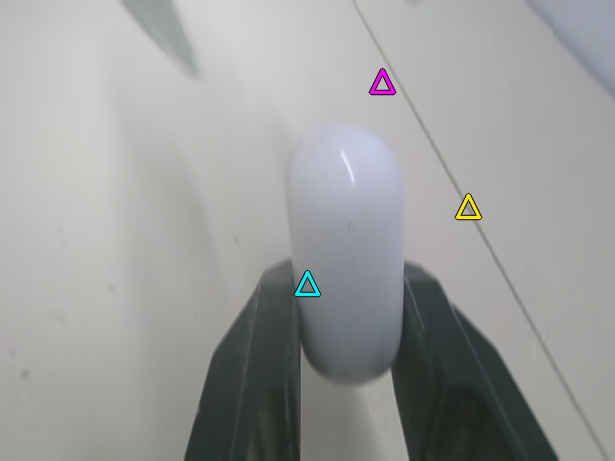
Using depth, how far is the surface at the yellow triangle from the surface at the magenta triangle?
It comes to 12.2 cm.
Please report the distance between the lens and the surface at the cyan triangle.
6.9 cm or so.
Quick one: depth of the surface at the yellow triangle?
The depth is 24.3 cm.
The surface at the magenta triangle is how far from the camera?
Estimated at 29.4 cm.
